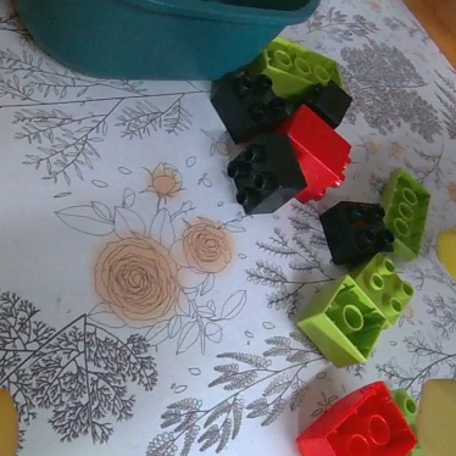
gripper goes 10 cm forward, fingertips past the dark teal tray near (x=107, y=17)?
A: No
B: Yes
A
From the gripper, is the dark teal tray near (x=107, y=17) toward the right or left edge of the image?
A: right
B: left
B
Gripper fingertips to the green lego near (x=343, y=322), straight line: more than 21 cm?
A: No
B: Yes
A
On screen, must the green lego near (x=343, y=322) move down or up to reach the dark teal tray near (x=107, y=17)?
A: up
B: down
A
